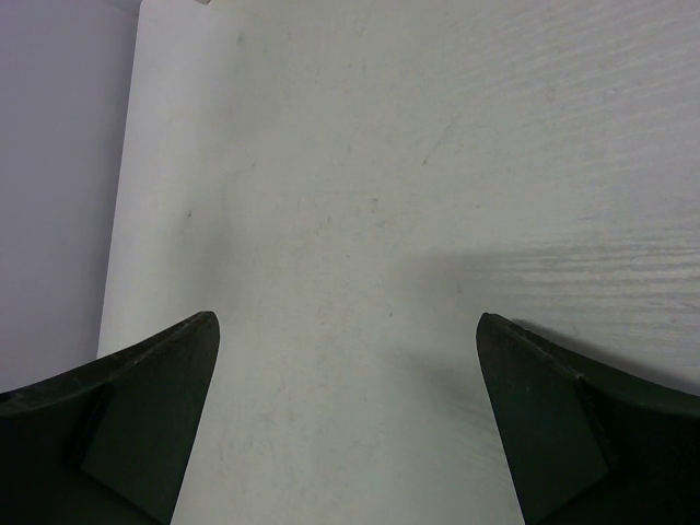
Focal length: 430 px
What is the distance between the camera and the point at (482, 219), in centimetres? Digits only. 16.3
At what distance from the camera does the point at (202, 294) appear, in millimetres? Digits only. 382
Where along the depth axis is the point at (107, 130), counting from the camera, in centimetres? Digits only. 77.9
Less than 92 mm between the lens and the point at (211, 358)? no
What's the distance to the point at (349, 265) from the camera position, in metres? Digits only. 0.224
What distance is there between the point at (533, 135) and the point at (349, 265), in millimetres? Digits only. 108
